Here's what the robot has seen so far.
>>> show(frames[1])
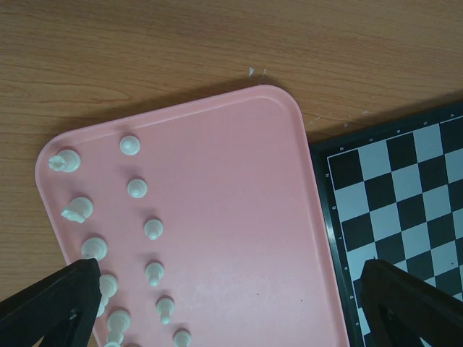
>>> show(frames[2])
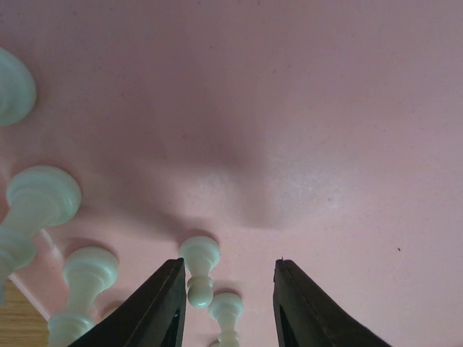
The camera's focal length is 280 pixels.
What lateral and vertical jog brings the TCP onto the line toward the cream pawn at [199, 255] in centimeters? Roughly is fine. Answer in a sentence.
The lateral and vertical move bringing the gripper in line with the cream pawn at [199, 255] is 1 cm left and 0 cm up.
